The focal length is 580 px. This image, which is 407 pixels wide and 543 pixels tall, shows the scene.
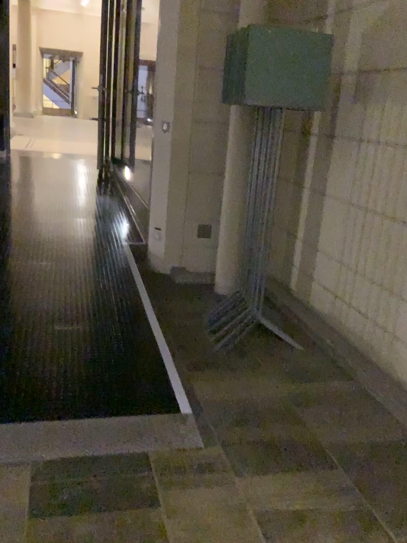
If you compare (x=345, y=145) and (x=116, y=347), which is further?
(x=345, y=145)

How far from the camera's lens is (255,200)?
4.16 metres

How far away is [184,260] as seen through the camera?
4928 mm

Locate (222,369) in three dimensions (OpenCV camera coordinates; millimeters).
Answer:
(108, 541, 3200)

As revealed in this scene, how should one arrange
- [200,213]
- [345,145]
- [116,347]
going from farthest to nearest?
[200,213] → [345,145] → [116,347]

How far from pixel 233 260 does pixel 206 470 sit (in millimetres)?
2286

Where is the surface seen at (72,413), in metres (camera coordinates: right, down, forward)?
(-0.57, 0.62, 2.57)

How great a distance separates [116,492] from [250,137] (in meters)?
2.76

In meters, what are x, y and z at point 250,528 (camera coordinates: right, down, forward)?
(0.16, 0.88, 1.97)

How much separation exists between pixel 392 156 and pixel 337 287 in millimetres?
996

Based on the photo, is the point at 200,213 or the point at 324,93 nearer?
the point at 324,93

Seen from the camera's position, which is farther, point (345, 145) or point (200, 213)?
point (200, 213)

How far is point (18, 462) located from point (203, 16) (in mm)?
3534

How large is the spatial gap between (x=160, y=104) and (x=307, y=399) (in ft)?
9.28

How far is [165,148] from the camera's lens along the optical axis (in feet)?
15.5

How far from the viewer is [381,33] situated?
3376 millimetres

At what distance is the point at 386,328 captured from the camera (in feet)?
10.9

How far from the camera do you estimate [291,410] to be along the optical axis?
9.20 feet

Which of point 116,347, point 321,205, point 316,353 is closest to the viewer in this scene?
point 116,347

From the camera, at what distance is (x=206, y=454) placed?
2385 millimetres

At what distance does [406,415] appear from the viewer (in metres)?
2.72

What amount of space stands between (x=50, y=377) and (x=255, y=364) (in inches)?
44.8

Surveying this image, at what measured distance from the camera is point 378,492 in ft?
7.29
